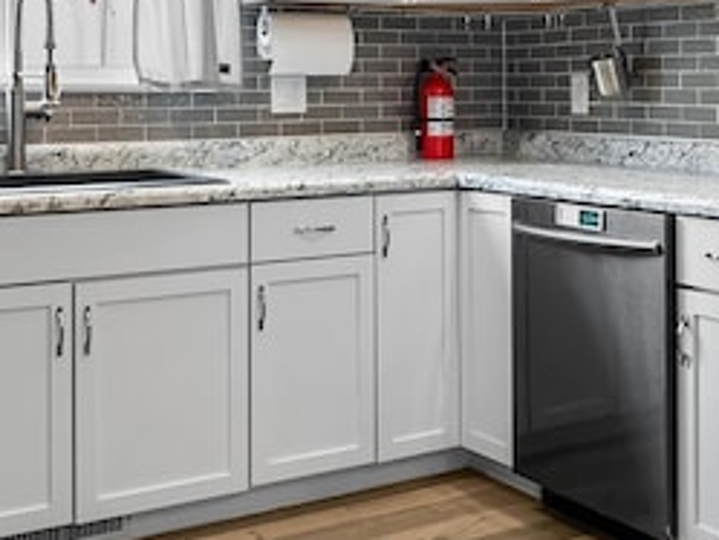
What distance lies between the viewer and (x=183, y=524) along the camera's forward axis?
10.8 feet

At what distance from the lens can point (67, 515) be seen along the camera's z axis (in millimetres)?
3058

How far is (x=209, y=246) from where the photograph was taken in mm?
3143

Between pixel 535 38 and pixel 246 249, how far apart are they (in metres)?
1.58

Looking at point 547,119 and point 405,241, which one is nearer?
point 405,241

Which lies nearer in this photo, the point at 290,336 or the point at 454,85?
the point at 290,336

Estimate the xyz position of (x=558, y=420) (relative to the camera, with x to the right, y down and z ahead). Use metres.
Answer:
(0.51, 0.38, 3.21)

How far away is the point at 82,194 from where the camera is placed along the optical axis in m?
2.96

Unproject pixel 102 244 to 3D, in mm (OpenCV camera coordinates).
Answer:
(-610, -67, 3002)

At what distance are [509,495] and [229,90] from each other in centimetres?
149

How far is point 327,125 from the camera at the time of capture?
4.07m

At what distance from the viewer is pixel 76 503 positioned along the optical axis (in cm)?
307

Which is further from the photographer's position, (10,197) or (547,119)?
(547,119)

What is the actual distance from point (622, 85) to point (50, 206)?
1.84 meters

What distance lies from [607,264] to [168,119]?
149 centimetres

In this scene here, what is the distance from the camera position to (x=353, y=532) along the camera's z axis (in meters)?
3.27

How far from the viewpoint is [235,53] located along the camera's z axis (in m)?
3.78

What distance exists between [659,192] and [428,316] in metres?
0.88

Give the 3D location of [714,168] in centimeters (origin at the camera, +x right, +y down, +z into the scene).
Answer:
(103, -29, 351)

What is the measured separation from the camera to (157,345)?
122 inches

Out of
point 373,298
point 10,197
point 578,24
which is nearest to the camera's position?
point 10,197

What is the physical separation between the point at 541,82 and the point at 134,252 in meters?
1.79

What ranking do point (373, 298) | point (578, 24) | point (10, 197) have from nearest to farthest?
point (10, 197) → point (373, 298) → point (578, 24)
